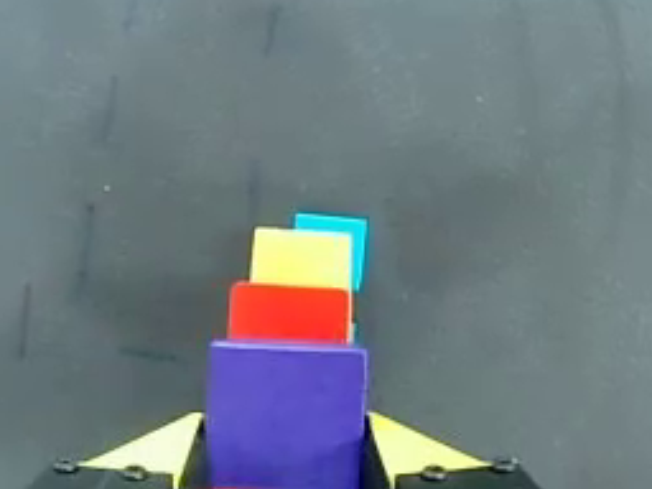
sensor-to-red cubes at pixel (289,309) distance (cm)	15.0
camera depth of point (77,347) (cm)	24.9
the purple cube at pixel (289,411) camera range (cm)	9.8
